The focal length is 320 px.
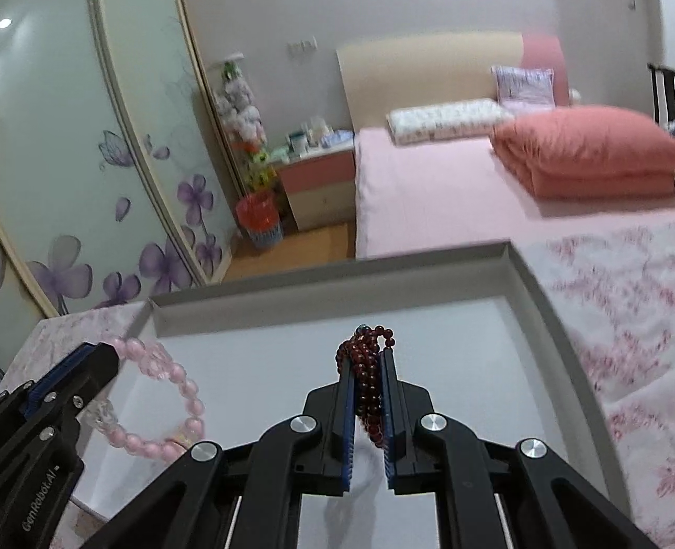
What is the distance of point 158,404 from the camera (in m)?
0.211

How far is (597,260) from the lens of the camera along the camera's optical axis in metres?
0.210

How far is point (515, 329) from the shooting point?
186mm

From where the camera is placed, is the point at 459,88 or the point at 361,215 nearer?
the point at 361,215

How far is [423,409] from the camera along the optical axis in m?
0.085

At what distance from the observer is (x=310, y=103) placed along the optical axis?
5.999 ft

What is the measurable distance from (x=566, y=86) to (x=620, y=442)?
2.303 metres

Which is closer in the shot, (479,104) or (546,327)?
(546,327)

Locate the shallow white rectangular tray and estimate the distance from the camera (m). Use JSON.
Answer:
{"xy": [540, 296], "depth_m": 0.167}

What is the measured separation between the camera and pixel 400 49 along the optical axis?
60.53 inches

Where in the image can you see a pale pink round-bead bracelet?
(158,400)

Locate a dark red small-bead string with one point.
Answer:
(366, 380)

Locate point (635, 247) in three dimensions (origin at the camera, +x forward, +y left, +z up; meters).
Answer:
(0.205, -0.277, 0.027)

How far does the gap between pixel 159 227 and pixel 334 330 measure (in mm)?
1441

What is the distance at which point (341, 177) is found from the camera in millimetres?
1758

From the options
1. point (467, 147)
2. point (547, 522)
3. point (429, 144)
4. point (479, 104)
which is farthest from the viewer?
point (479, 104)

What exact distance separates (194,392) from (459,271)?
211 millimetres

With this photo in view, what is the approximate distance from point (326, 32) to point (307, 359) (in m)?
2.018

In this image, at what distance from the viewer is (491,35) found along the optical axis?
1393 mm

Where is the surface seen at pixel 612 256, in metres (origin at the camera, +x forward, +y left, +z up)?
(0.207, -0.239, 0.017)
